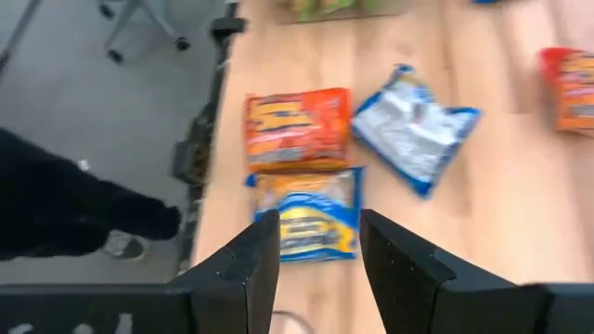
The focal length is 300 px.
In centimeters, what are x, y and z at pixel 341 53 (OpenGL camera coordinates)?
(7.1, 17.6, -45.3)

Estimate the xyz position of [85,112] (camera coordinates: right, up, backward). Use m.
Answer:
(-1.103, 0.299, -1.574)

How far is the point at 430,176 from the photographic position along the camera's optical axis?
34.9 centimetres

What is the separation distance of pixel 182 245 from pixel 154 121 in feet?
4.240

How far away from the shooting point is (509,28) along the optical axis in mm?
428

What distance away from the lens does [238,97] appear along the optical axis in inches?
17.77

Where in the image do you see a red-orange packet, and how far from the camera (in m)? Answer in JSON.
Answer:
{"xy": [297, 126], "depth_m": 0.376}

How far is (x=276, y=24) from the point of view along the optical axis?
492 millimetres

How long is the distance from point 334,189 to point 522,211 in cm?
22.1

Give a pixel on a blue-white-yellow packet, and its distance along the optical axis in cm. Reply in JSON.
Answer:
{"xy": [307, 215], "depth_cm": 32.7}

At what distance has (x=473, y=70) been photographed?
41.3 cm

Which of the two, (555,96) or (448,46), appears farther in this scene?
(448,46)

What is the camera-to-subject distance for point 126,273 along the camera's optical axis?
1245 mm

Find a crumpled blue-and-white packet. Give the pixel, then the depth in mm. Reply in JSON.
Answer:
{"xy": [414, 126], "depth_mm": 357}

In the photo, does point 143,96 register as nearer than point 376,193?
No

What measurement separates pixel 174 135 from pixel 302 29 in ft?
3.753

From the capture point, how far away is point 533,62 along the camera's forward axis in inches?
15.93

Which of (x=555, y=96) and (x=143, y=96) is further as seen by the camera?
(x=143, y=96)

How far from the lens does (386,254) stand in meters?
0.082

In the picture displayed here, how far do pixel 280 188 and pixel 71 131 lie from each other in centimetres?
166.6
